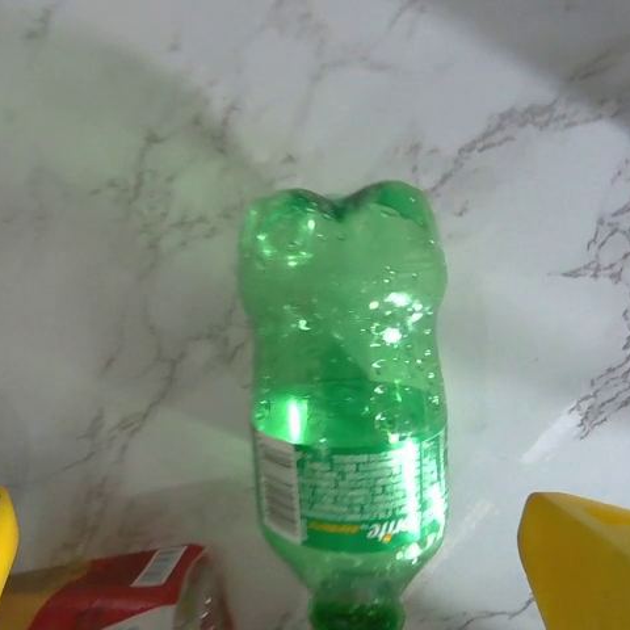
what in-plane offset gets the end effector aligned with the green bottle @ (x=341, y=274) in the wrist cam view
right 1.9 cm, up 2.5 cm
Would a 8 cm advance of the TCP along its approach vector fall short of the green bottle?
no
